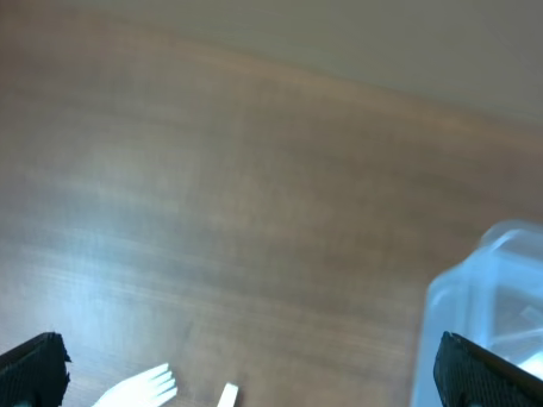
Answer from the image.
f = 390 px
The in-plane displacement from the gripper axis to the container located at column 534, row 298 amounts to 23.1 centimetres right and 12.8 centimetres down.
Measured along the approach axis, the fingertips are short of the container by 18.3 centimetres.
